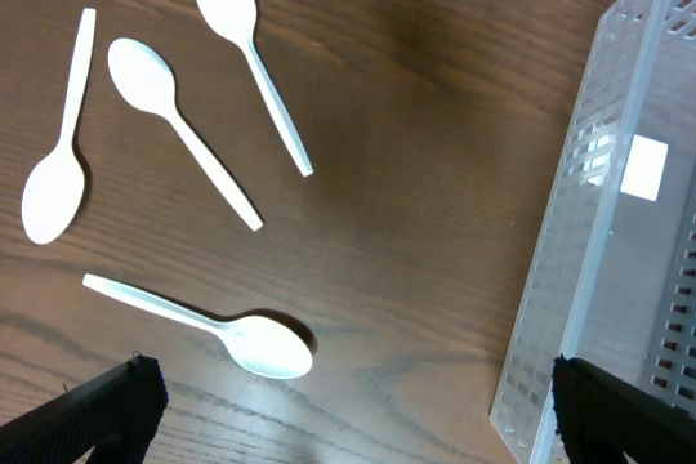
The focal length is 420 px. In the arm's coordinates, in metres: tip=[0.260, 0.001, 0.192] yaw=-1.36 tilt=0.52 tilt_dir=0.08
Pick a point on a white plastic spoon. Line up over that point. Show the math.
White plastic spoon: at (54, 187)
Where the gripper would land: (330, 296)
Offset right in the picture ~ -0.188 m
Offset up in the picture ~ 0.072 m
Picture right, in the arm's axes = (cos(yaw), sin(yaw)) = (cos(-1.36), sin(-1.36)) = (0.209, -0.978)
Picture up, in the arm's axes = (-sin(yaw), cos(yaw)) = (0.978, 0.209)
Move = offset right * picture right + offset up * picture up = -0.188 * (0.209, -0.978) + 0.072 * (0.978, 0.209) = (0.031, 0.199) m
Target = tip + move = (0.260, 0.001) + (0.031, 0.199) = (0.291, 0.200) m
Length of the move = sqrt(0.031**2 + 0.199**2) = 0.201 m
Lined up before the move (within 0.02 m)? 0.201 >= 0.02, so no
